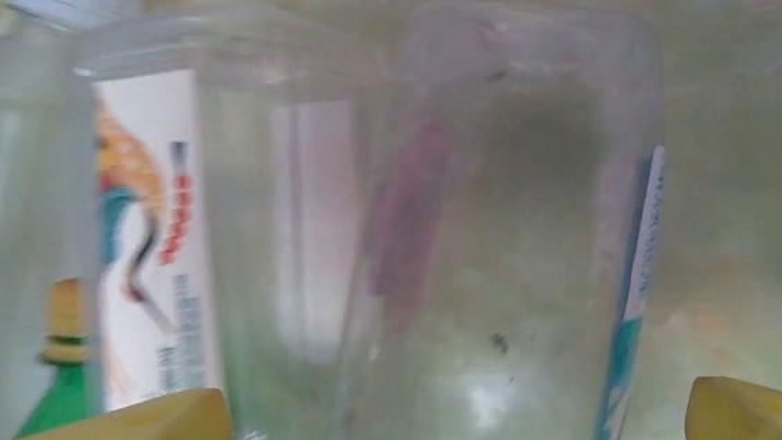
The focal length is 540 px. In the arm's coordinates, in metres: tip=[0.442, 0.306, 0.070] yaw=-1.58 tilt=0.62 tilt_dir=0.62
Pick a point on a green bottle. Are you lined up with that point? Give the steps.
Green bottle: at (62, 406)
Where the gripper would land, going straight down: (531, 348)
Error right in the picture ~ -0.113 m
Error up in the picture ~ -0.013 m
Picture right, in the arm's axes = (cos(yaw), sin(yaw)) = (cos(-1.58), sin(-1.58)) = (-0.009, -1.000)
Picture up, in the arm's axes = (-sin(yaw), cos(yaw)) = (1.000, -0.009)
Move = error right * picture right + error up * picture up = -0.113 * (-0.009, -1.000) + (-0.013) * (1.000, -0.009) = (-0.012, 0.113) m
New position = tip + move = (0.442, 0.306) + (-0.012, 0.113) = (0.430, 0.419) m
Length of the move = sqrt((-0.012)**2 + 0.113**2) = 0.114 m
Lined up (within 0.02 m)? 0.114 >= 0.02, so no
